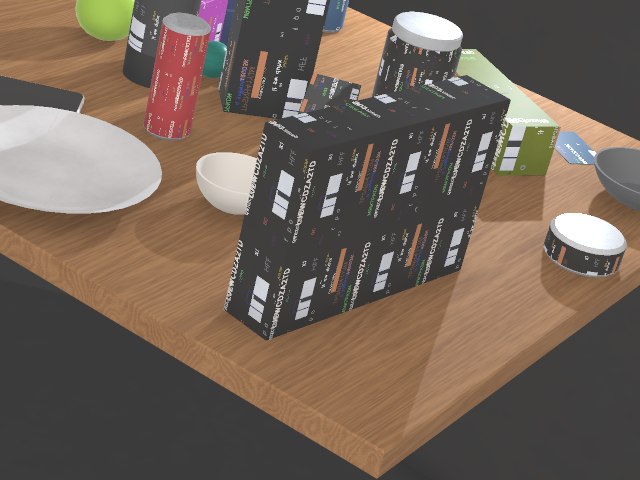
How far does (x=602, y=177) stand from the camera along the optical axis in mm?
1965

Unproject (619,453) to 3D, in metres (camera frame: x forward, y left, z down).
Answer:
(2.519, -0.446, 0.318)

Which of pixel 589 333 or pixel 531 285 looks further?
pixel 589 333

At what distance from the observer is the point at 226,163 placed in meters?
1.794

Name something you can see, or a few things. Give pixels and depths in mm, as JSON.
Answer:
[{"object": "can", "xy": [585, 245], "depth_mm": 1792}, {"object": "box", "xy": [362, 202], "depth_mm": 1561}]

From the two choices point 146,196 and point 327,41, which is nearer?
point 146,196

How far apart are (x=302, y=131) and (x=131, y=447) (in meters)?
1.248

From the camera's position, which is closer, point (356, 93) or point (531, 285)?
point (531, 285)

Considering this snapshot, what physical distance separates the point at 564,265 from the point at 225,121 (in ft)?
1.407

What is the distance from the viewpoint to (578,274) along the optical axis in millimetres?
1807

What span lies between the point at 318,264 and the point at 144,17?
0.521m

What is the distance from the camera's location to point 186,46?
181.7 cm

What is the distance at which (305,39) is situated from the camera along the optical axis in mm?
1939

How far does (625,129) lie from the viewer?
7.743ft

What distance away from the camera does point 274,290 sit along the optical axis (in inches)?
60.39

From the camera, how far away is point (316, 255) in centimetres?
154.8

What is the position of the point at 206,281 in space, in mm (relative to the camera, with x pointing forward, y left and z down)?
(1627, 109, 40)

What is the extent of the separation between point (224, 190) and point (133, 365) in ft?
3.827
